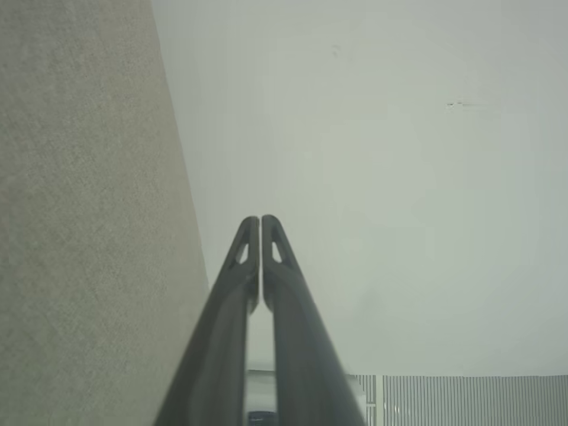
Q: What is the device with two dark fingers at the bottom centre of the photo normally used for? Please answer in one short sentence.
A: It is normally used for grasping and holding objects.
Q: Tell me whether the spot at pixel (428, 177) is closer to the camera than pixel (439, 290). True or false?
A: True.
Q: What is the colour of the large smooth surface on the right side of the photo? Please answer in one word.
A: White
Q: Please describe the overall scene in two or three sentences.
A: The fingers of a gripper extend from the bottom edge towards the centre of the photo. A speckled, beige-grey surface occupies the left side, and a large, smooth, pale surface with a few small marks fills much of the right. Along the lower right edge there is a ribbed area with fine vertical lines, beside a partly hidden pale object.
